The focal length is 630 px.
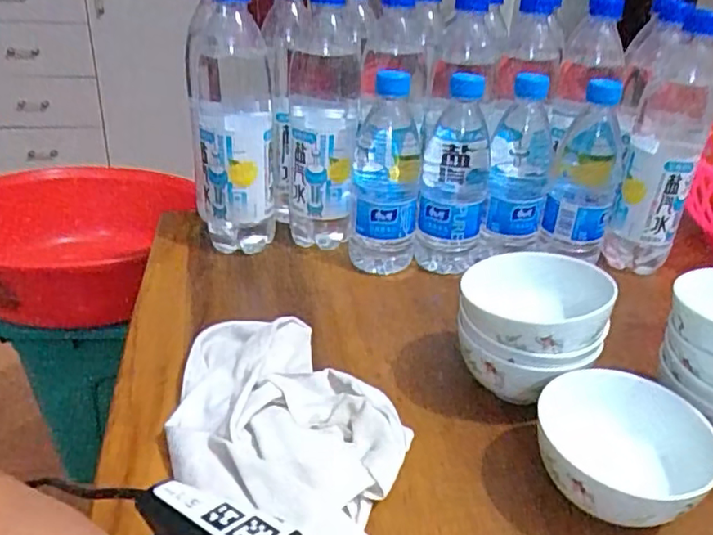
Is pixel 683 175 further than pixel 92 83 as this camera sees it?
No

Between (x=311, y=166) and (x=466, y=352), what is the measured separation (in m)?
0.258

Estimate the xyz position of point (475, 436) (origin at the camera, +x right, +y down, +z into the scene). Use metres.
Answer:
(0.078, 0.110, 0.411)

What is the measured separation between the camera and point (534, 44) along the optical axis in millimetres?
638

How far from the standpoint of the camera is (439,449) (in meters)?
0.396

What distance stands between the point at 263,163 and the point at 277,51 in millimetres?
122

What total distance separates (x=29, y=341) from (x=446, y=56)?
0.587m

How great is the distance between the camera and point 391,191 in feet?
1.851

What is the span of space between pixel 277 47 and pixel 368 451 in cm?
41.8

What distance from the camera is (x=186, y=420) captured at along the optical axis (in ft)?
1.281

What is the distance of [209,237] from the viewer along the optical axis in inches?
24.72

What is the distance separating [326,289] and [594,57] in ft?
1.158

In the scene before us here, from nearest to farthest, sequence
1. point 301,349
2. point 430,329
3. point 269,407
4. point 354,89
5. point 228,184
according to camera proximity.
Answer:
point 269,407 → point 301,349 → point 430,329 → point 228,184 → point 354,89

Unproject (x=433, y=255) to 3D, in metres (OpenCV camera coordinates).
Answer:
(0.074, -0.011, 0.598)

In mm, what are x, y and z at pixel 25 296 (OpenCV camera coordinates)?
(-364, 32, 714)

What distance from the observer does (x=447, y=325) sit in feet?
1.711

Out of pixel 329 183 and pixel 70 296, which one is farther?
pixel 70 296

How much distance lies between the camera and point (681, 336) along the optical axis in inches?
14.97

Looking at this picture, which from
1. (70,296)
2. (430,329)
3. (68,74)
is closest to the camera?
(430,329)

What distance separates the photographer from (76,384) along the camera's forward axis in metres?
0.839

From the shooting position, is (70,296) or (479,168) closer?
(479,168)

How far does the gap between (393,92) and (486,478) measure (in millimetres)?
321

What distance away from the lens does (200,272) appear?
1.889ft
